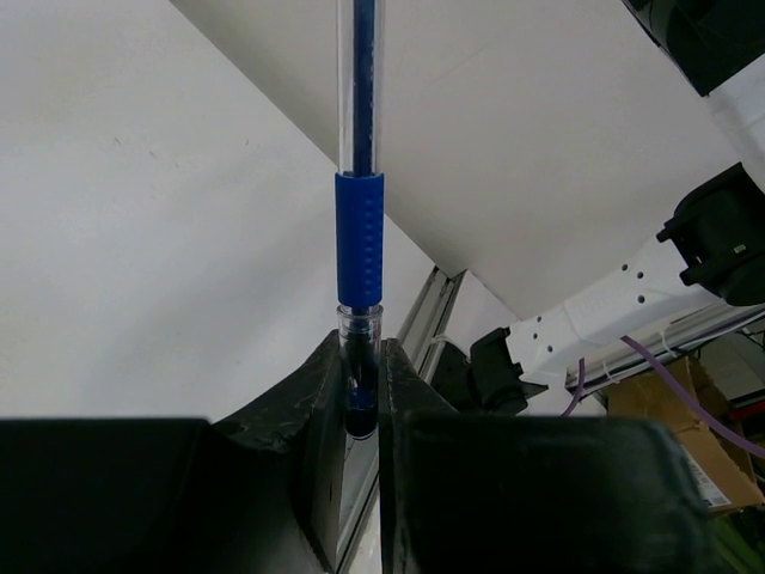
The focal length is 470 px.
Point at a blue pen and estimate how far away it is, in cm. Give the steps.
Position in the image: (360, 184)
Opposite edges: (336, 219), (383, 219)
Size in pixels = 383 - 336 = 47 px
True size: about 1.0 cm
Distance = focal length * true size / size in pixels = 470 * 1.0 / 47 = 10.0 cm
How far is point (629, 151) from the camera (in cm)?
65.0
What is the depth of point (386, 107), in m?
0.740
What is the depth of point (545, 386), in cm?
50.5
